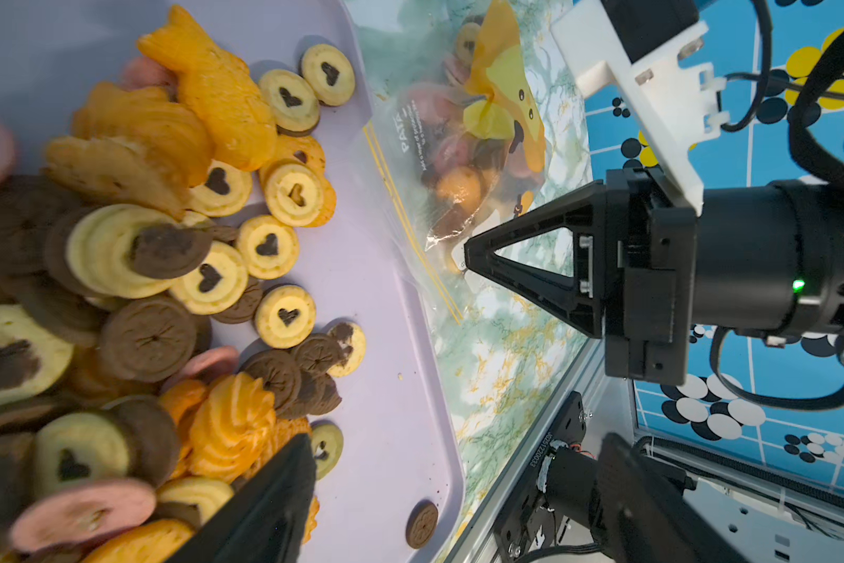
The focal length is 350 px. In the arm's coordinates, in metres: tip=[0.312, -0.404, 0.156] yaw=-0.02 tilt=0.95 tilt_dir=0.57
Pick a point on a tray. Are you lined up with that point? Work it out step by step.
Tray: at (38, 24)
Spot straight below the gripper: (261, 360)
Error right in the picture ≈ -0.073 m
Error up in the picture ≈ 0.127 m
Picture right, in the arm's axes = (cos(yaw), sin(yaw)) = (cos(-0.02), sin(-0.02)) = (1.000, -0.020)
Picture up, in the arm's axes = (-sin(yaw), cos(yaw)) = (0.020, 1.000)
Move = error right × picture right + error up × picture up = -0.073 × (1.000, -0.020) + 0.127 × (0.020, 1.000) = (-0.070, 0.128) m
Goal = tip + move = (0.312, -0.404) + (-0.070, 0.128) = (0.242, -0.276) m
Length of the move = √((-0.070)² + 0.128²) = 0.146 m
Lined up (within 0.02 m)? 0.146 ≥ 0.02, so no
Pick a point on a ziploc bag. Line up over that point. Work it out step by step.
Ziploc bag: at (455, 134)
Spot straight below the gripper: (261, 360)
Error right in the picture ≈ 0.119 m
Error up in the picture ≈ 0.127 m
Picture right, in the arm's axes = (cos(yaw), sin(yaw)) = (cos(-0.02), sin(-0.02)) = (1.000, -0.020)
Picture up, in the arm's axes = (-sin(yaw), cos(yaw)) = (0.020, 1.000)
Move = error right × picture right + error up × picture up = 0.119 × (1.000, -0.020) + 0.127 × (0.020, 1.000) = (0.122, 0.125) m
Goal = tip + move = (0.312, -0.404) + (0.122, 0.125) = (0.434, -0.279) m
Length of the move = √(0.122² + 0.125²) = 0.175 m
Already lined up (within 0.02 m)? 0.175 ≥ 0.02, so no
